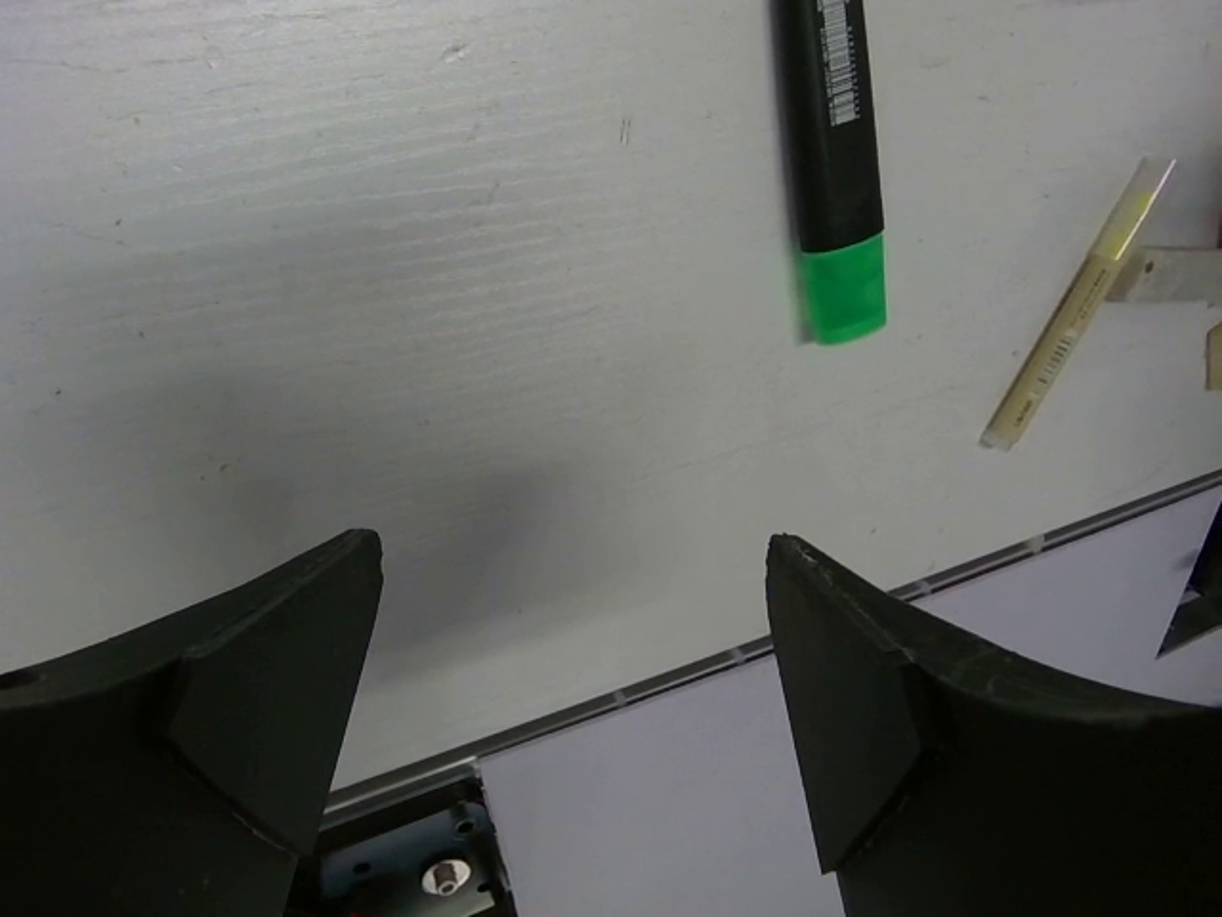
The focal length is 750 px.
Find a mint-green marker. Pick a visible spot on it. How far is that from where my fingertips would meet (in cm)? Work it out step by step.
Where the fingertips would meet: at (569, 550), depth ≈ 14.9 cm
Mint-green marker: at (821, 33), depth ≈ 20.0 cm
Ahead = object depth − fingertip depth = 20.0 − 14.9 = 5.1 cm
Right of the fingertips ≈ 6.6 cm
Down from the fingertips ≈ -13.3 cm
Straight-line distance = √(ahead² + right² + down²) = √(5.1² + 6.6² + (-13.3)²) = 15.7 cm
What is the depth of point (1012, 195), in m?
0.261
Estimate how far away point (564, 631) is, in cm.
27.5
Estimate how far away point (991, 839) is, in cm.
6.5
